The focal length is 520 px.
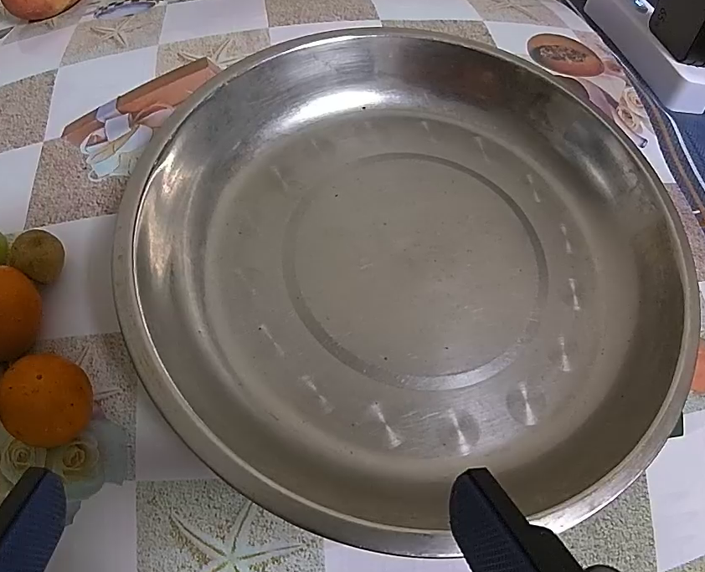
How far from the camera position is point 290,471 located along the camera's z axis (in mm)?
152

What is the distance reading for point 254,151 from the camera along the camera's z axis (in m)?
0.23

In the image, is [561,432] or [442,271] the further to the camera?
[442,271]

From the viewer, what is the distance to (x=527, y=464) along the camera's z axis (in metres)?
0.17

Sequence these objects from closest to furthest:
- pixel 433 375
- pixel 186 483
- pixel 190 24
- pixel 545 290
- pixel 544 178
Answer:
pixel 186 483 → pixel 433 375 → pixel 545 290 → pixel 544 178 → pixel 190 24

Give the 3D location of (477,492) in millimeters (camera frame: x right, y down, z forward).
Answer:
(27, 41, 98)

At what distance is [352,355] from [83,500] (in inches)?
4.55

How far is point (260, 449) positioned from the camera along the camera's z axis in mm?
156

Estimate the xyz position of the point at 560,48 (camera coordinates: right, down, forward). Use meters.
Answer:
(0.137, -0.150, 0.283)

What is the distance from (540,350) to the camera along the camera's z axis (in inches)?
7.82

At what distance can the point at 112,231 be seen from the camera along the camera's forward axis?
21.5 centimetres

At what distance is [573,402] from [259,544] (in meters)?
0.13

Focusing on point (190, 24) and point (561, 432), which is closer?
point (561, 432)

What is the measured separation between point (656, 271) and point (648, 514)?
0.328 feet

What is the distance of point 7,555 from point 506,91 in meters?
0.27

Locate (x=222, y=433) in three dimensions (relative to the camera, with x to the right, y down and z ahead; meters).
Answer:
(-0.039, 0.045, 0.147)

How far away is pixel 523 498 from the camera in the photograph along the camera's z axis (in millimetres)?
150

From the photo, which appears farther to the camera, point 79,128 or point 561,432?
point 79,128

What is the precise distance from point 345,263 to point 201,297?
0.06 m

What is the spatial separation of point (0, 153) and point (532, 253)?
0.29m

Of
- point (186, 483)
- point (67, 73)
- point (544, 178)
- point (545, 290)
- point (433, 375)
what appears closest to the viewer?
point (186, 483)

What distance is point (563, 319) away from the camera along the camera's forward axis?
206mm

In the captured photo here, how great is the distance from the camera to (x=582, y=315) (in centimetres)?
20.6
